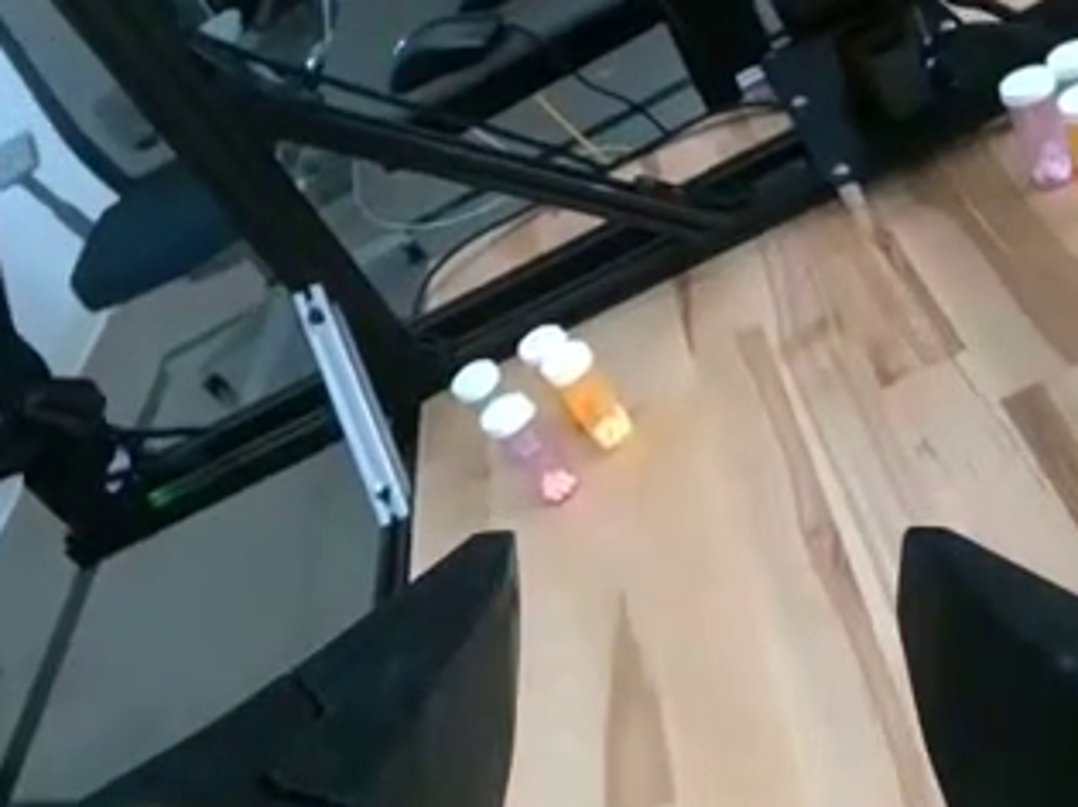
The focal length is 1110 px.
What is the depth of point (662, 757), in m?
0.446
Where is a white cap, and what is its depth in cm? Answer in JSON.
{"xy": [1028, 87], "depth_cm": 55.7}
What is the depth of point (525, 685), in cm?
50.9
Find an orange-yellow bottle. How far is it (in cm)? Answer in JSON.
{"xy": [573, 371], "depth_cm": 57.9}
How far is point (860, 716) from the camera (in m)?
0.416
